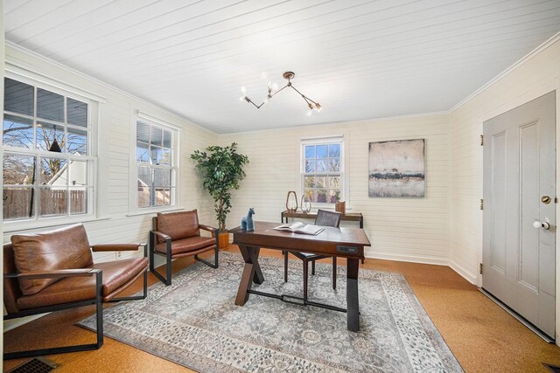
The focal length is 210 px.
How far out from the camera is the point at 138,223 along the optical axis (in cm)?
304

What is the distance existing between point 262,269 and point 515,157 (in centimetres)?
328

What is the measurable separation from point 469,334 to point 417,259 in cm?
185

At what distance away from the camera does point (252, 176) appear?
15.2ft

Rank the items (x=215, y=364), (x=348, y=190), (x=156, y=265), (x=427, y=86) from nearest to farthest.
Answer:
(x=215, y=364), (x=427, y=86), (x=156, y=265), (x=348, y=190)

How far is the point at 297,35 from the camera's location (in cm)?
173

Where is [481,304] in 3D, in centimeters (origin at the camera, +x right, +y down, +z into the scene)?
(221, 130, 226)

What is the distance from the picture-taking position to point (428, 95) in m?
2.86

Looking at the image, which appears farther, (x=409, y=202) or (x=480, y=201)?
(x=409, y=202)

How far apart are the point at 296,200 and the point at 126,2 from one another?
3.39 m

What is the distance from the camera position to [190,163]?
13.4 feet

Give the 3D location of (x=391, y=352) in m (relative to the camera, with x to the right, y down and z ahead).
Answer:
(0.87, 1.30, 1.61)

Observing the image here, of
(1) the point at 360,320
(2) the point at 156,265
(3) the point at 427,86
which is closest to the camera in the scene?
(1) the point at 360,320

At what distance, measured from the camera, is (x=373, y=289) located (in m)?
2.57

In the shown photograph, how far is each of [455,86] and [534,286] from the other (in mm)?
2286

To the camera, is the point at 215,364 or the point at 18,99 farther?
the point at 18,99

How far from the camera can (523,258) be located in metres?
2.00

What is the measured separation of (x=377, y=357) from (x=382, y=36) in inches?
102

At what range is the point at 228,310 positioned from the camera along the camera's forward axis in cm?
213

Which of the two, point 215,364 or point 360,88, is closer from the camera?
point 215,364

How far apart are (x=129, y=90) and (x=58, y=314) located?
2.72 m

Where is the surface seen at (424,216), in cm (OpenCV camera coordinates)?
(248, 51, 352)

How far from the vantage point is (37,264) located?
5.65 ft
